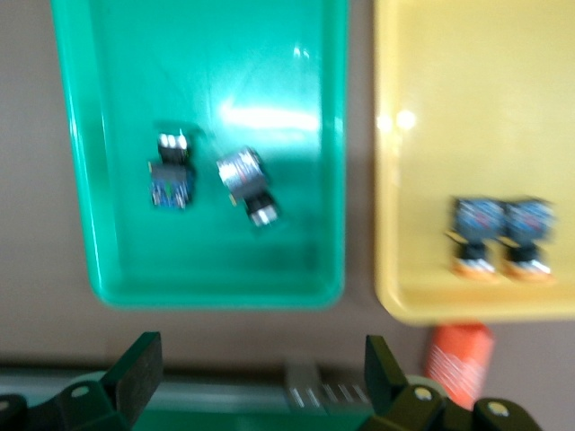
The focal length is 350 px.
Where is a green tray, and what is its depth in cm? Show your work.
Position in the image: (243, 74)
Endpoints: (73, 153), (344, 153)
Size in pixels = 344 - 73 = 271 px
Physical size ≈ 25.0 cm
Depth = focal length · physical size / size in pixels = 350 · 25.0 / 271 = 32.3 cm
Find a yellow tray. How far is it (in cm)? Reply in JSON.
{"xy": [476, 75], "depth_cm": 31.8}
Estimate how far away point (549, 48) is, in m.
0.31
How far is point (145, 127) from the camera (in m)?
0.34
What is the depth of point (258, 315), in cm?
37.5
